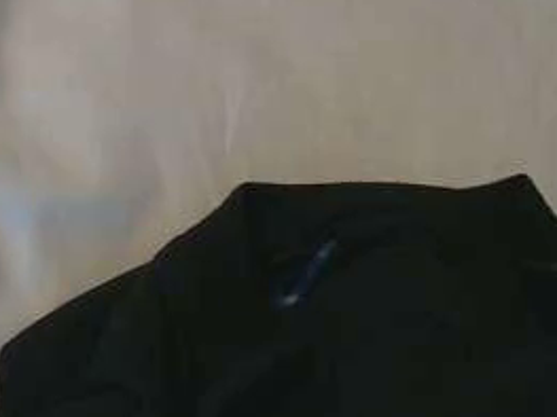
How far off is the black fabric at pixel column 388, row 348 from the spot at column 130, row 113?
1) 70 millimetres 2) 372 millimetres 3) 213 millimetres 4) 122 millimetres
4
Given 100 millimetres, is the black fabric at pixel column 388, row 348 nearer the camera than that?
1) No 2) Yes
1
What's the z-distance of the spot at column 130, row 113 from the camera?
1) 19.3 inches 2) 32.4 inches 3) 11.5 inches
3
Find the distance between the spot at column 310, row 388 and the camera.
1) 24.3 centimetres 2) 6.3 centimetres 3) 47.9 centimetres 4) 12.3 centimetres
1
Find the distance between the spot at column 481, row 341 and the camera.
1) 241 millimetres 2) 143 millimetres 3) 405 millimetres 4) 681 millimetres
1
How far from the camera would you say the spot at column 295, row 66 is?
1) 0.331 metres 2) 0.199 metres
1
